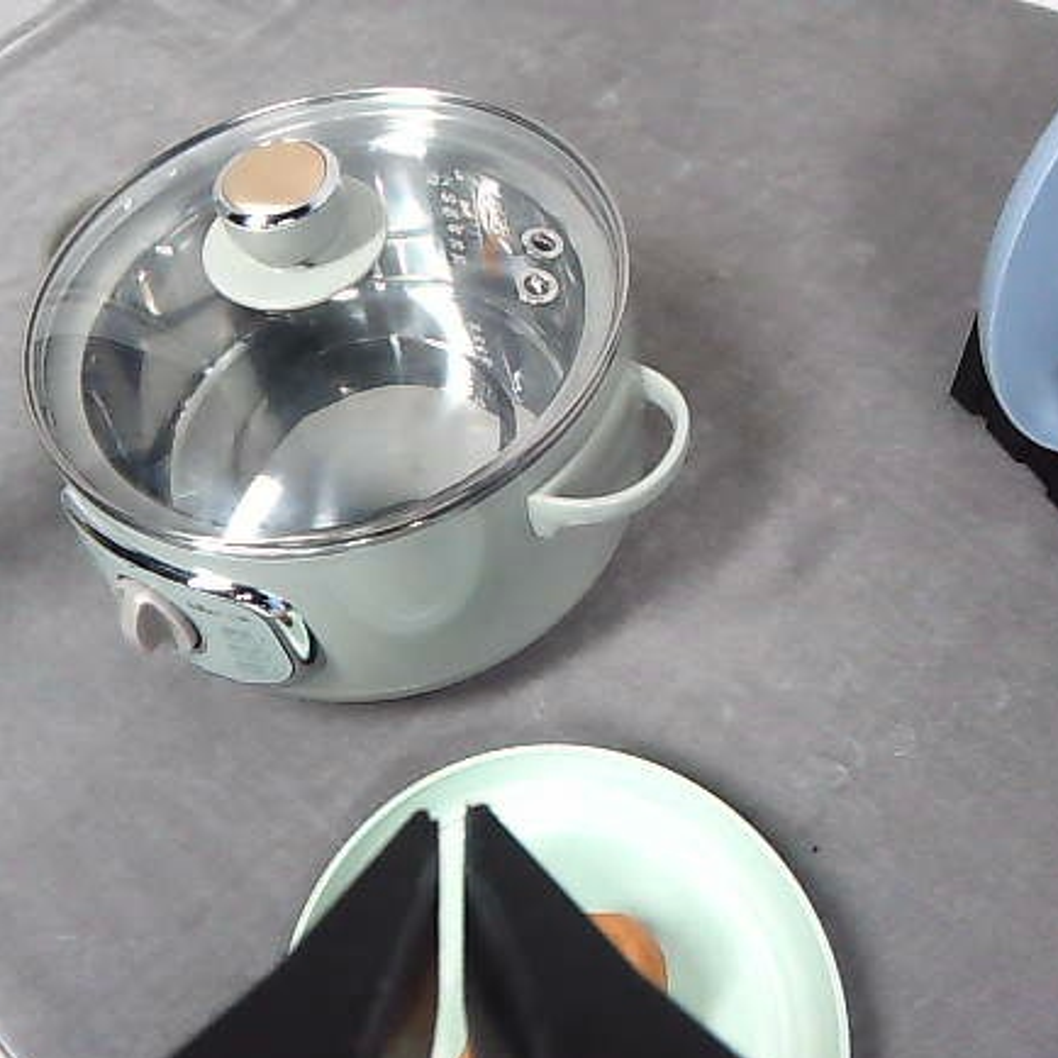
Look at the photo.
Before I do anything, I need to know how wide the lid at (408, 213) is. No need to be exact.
24cm.

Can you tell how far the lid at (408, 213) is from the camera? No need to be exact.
50cm.

